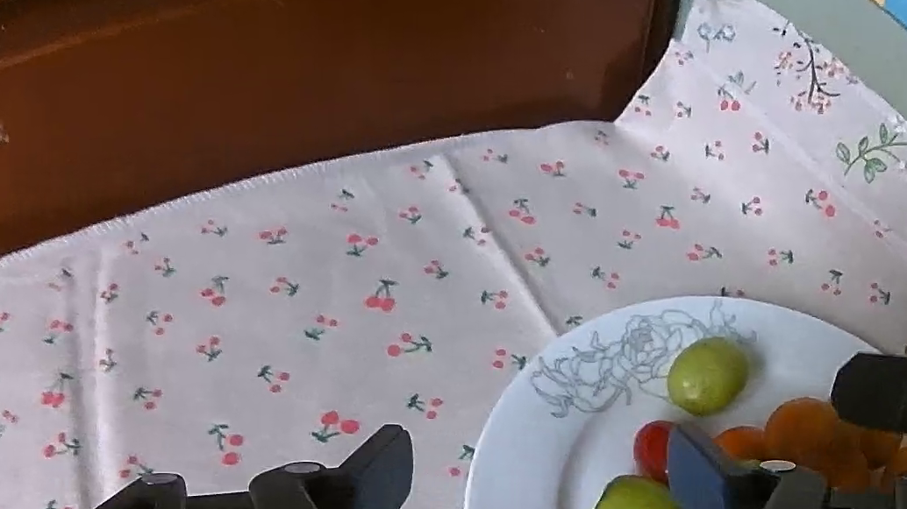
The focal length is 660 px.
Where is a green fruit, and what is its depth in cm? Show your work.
Position in the image: (705, 376)
Opposite edges: (679, 406), (736, 344)
Apparent size = √((736 − 679)² + (406 − 344)²) = 84 px
Real size ≈ 3.3 cm
Depth = focal length × real size ÷ apparent size = 660 × 3.3 ÷ 84 = 25.9 cm
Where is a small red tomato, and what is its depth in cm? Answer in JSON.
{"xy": [652, 442], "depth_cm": 22.2}
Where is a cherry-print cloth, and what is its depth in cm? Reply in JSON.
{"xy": [223, 336], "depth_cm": 25.7}
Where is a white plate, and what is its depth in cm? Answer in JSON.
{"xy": [564, 423], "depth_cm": 23.7}
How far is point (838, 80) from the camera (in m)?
0.289
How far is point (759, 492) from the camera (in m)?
0.103
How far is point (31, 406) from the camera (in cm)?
21.5
